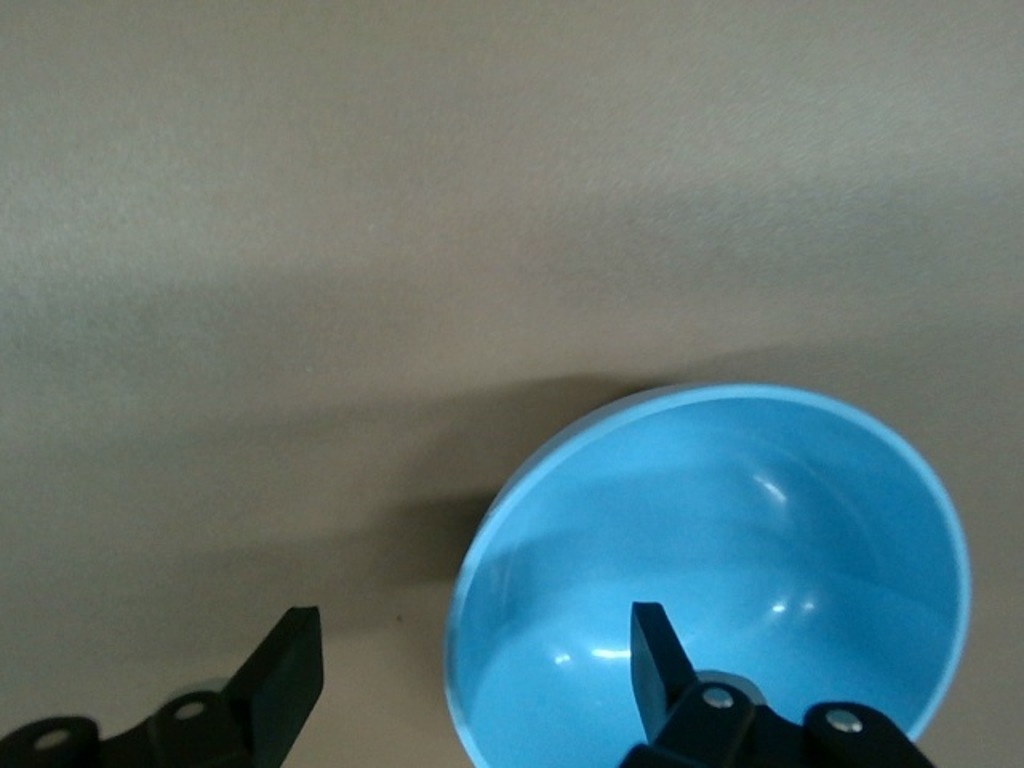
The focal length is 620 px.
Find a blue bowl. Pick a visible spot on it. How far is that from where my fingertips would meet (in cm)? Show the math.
Where the fingertips would meet: pixel (478, 625), depth: about 16.4 cm
Blue bowl: pixel (720, 576), depth: about 19.3 cm
Forward = object depth - fingertip depth = 19.3 - 16.4 = 2.9 cm
Right of the fingertips: about 7.4 cm
Down from the fingertips: about -0.4 cm
Straight-line distance = sqrt(forward^2 + right^2 + down^2) = sqrt(2.9^2 + 7.4^2 + (-0.4)^2) = 8.0 cm
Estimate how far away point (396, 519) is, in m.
0.195
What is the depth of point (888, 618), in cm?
17.1
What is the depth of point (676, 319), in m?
0.189
